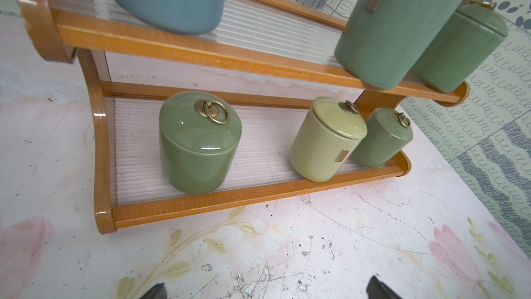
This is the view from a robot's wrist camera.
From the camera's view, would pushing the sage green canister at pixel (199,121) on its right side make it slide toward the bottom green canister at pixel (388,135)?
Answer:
no
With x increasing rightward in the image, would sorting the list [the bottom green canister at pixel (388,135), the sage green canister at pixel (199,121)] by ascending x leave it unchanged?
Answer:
no
